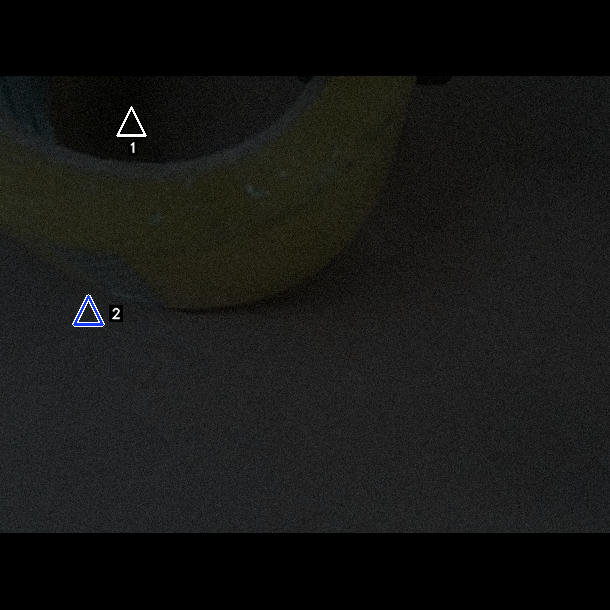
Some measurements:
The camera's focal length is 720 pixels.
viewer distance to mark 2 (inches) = 6.9
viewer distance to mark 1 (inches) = 7.2
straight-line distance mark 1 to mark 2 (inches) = 1.9
